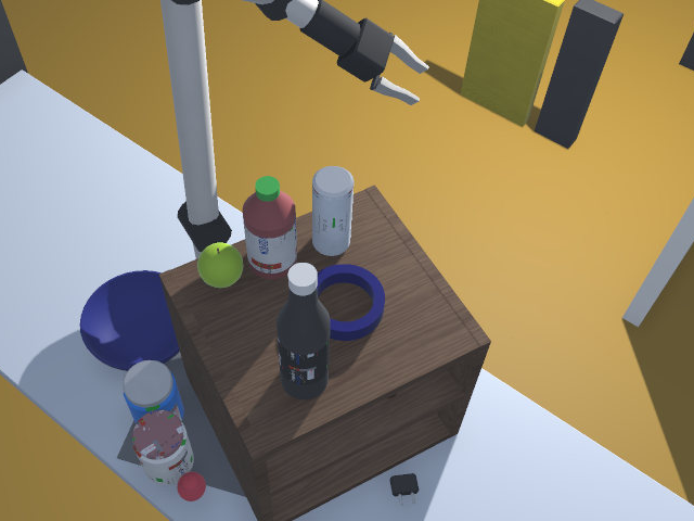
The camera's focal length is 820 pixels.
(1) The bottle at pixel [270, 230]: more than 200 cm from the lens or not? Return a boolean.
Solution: False
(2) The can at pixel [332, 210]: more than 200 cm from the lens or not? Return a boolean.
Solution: False
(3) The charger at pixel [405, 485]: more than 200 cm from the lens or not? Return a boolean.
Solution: False
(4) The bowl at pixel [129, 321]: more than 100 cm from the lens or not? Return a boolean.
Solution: True
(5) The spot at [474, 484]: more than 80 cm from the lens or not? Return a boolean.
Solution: True
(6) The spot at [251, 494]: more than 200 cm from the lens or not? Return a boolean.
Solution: False
